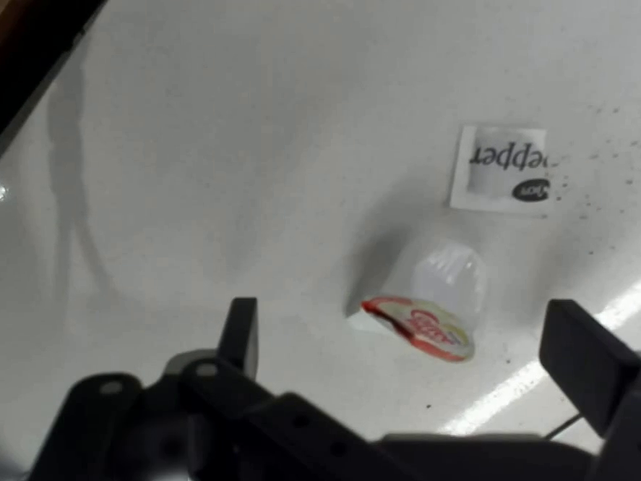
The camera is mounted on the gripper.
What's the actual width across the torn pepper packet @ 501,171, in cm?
2.8 cm
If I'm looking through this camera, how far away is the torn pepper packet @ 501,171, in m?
0.162 m
